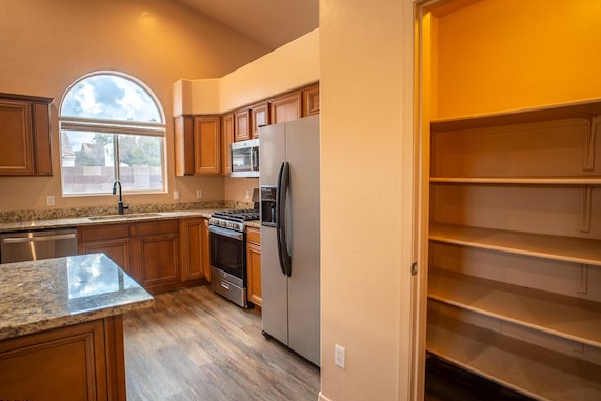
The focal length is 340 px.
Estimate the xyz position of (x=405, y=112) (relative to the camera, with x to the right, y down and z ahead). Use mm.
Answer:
(476, -400, 1561)

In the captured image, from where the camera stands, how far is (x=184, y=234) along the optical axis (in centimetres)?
411

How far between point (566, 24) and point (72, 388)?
9.13 ft

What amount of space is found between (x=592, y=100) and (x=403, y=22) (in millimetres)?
834

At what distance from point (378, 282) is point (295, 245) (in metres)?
0.92

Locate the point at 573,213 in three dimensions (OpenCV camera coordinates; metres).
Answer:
(1.46, 0.07, 1.87)

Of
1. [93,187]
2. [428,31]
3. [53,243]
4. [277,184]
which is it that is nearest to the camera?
[428,31]

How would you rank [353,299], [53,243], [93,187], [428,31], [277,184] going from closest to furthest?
[428,31] → [353,299] → [277,184] → [53,243] → [93,187]

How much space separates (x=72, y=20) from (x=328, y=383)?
14.9ft

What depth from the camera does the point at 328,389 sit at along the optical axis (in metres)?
2.04

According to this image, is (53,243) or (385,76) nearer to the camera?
(385,76)

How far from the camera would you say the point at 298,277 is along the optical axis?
8.36ft

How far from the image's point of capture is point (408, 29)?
1.53 meters

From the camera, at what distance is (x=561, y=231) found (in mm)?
1909

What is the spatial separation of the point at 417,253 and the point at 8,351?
157 centimetres

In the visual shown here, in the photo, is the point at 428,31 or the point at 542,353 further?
the point at 542,353

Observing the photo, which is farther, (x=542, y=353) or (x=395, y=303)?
(x=542, y=353)

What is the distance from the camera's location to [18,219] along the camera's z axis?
11.7 ft

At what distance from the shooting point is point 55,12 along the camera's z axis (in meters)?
3.71

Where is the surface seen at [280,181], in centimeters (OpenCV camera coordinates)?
(-15, -14, 258)

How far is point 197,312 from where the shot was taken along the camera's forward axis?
3.46 m

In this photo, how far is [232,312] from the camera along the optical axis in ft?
11.4

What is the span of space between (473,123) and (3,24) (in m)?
4.51
